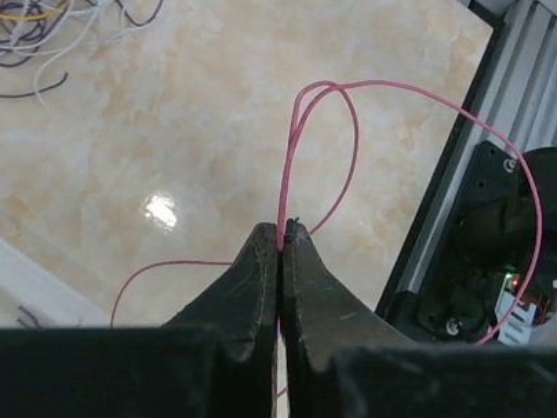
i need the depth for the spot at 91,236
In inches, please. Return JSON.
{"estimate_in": 15.3}
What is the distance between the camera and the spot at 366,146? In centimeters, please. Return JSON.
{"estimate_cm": 48.6}
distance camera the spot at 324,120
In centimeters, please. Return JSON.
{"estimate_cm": 47.7}
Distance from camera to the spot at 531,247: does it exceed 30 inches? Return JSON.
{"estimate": false}
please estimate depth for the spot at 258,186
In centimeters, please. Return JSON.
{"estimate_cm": 44.1}
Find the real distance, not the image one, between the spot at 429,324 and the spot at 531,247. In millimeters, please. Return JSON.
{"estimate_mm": 112}
